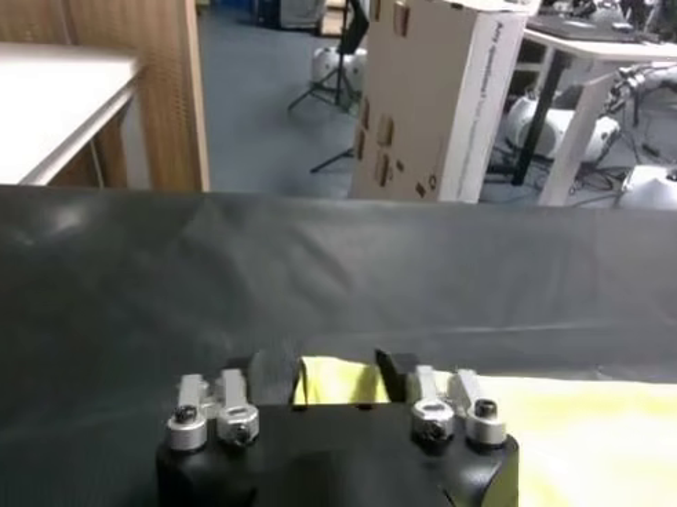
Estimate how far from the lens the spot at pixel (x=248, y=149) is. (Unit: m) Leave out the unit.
2.52
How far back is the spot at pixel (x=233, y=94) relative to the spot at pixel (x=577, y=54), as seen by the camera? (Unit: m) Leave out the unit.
2.10
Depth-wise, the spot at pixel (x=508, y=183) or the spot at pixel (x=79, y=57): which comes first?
spot at pixel (x=79, y=57)
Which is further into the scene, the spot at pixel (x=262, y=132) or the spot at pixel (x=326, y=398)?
spot at pixel (x=262, y=132)
